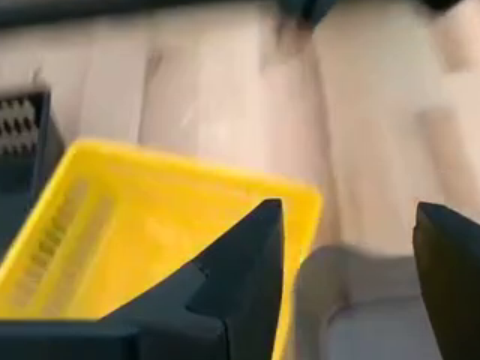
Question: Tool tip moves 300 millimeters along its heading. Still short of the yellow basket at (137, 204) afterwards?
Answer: No

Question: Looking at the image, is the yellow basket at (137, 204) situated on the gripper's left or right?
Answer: Left

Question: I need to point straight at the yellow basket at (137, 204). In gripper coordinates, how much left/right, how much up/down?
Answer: Left: 120 millimeters; down: 95 millimeters

